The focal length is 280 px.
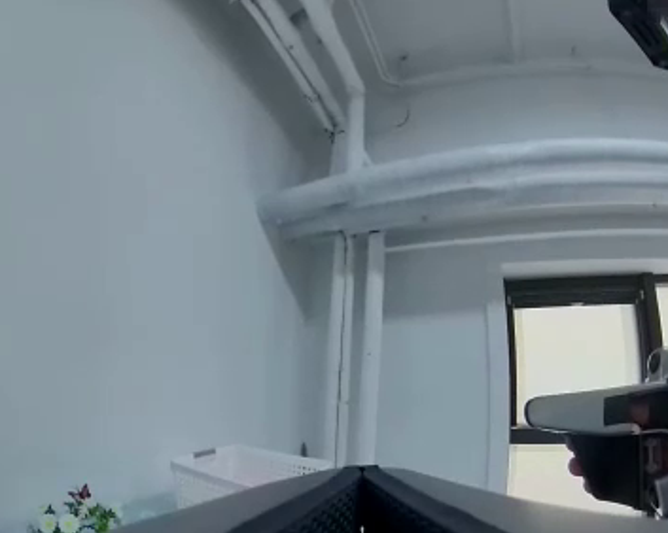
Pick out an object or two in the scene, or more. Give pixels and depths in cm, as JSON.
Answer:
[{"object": "basket", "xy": [245, 471], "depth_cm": 72.8}]

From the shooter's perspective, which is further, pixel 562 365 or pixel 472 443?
pixel 562 365

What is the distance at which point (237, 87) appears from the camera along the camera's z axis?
1460 millimetres

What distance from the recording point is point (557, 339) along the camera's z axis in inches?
52.96

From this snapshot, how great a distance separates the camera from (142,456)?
0.74 metres

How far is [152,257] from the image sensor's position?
3.144 feet

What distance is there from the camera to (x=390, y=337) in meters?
1.51

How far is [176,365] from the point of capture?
960 millimetres

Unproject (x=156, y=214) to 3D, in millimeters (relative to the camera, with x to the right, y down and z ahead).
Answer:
(-652, -211, 994)

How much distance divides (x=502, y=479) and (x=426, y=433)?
1.473 feet

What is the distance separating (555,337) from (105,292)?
2119mm

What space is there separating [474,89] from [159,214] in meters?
2.01

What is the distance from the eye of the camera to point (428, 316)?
1.47 meters

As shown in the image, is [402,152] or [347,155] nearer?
[347,155]

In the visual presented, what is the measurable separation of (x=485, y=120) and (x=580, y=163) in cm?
87.9

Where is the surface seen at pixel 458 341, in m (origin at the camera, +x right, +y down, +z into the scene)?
(0.642, 0.370, 1.343)

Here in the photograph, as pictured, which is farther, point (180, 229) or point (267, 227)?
point (267, 227)

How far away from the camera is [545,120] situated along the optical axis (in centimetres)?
143.9
